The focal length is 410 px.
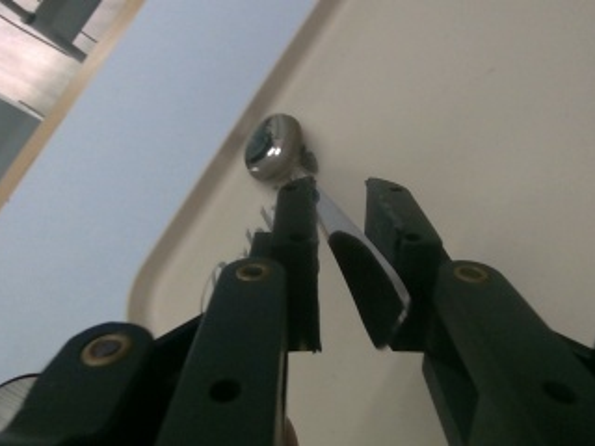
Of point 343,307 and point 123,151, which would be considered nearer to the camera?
point 343,307

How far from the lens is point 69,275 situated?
0.277 meters

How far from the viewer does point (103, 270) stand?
261 millimetres

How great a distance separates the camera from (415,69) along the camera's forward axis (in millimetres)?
189

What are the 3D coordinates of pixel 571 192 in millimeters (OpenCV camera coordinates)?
(96, -11, 136)

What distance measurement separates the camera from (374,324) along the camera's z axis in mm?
90

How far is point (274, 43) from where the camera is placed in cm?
25.9

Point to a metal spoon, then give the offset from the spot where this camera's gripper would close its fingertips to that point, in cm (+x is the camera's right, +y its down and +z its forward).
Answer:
[277,155], offset (-1.8, -2.8, 8.7)

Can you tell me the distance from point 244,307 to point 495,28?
17.6 cm

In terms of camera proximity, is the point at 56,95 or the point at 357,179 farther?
the point at 56,95

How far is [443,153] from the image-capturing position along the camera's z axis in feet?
0.546

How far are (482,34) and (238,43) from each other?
164mm

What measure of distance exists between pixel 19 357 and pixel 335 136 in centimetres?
25.2

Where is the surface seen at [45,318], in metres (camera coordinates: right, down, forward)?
(-0.167, 0.064, 0.273)

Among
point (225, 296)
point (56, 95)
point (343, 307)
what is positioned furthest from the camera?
point (56, 95)

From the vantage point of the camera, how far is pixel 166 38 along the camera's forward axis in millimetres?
332

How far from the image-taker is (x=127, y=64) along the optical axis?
0.351 meters
